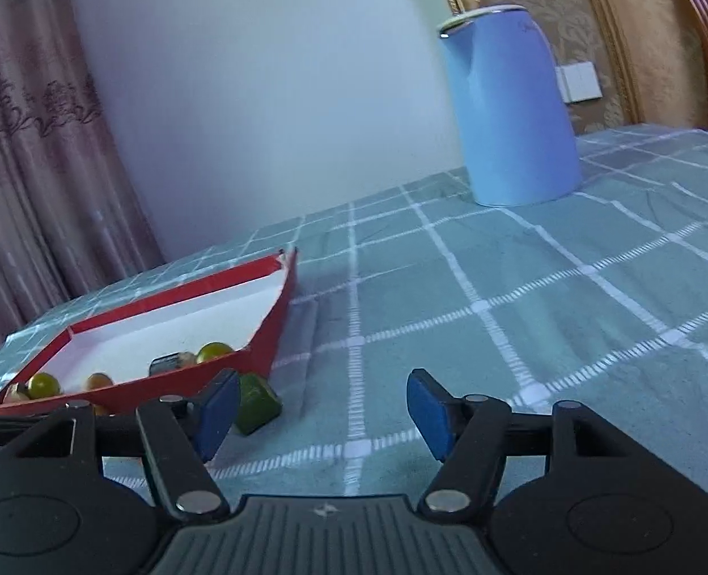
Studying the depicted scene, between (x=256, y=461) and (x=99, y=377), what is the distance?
0.641ft

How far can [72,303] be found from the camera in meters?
0.774

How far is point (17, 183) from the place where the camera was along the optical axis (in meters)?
0.930

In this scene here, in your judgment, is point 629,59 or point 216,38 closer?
point 629,59

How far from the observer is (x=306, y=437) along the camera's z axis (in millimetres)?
218

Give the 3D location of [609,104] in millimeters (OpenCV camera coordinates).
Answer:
(632, -436, 828)

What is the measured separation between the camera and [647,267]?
252 mm

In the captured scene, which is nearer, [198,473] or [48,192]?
[198,473]

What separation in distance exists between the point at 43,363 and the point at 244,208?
985 millimetres

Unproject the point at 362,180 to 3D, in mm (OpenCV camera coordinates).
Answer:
(26, -306, 1192)

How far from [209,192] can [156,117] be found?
329 mm

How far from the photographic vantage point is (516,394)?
0.196 m

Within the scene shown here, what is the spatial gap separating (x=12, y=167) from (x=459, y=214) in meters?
1.232

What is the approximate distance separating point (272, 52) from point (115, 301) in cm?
85.4

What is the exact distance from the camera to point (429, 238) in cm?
44.7

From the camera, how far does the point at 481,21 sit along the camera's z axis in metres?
0.382

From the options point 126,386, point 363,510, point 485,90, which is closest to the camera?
point 363,510

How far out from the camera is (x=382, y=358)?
0.268 meters

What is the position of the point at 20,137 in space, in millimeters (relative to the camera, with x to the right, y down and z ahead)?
(-983, -445, 914)

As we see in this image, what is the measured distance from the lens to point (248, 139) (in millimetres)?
1214

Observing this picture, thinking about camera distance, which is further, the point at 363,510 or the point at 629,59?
the point at 629,59

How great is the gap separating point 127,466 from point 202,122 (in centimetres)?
124.3

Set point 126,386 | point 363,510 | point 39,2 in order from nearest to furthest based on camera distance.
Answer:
point 363,510, point 126,386, point 39,2
